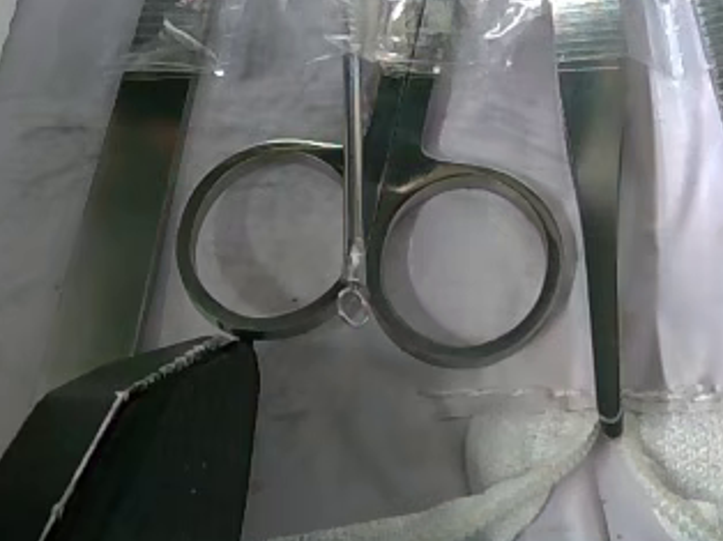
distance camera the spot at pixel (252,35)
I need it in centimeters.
It's roughly 13.8 cm from the lens.
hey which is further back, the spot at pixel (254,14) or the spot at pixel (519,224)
It would be the spot at pixel (254,14).
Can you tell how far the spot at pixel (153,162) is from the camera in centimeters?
Roughly 12.5 cm.
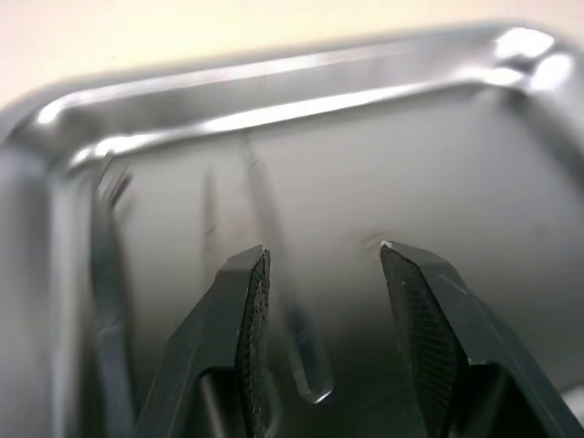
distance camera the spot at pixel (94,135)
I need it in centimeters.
It's roughly 15.4 cm from the lens.
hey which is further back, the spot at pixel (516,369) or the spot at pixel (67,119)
It would be the spot at pixel (67,119).
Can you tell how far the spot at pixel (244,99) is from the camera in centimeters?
Roughly 17.7 cm.
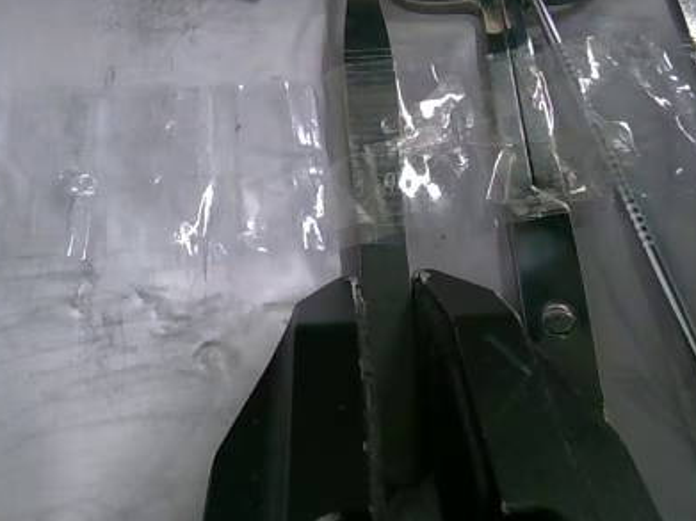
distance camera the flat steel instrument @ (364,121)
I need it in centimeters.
It's roughly 11.8 cm from the lens.
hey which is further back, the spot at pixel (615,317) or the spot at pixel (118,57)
It would be the spot at pixel (118,57).
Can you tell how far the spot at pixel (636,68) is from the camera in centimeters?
Roughly 12.6 cm.
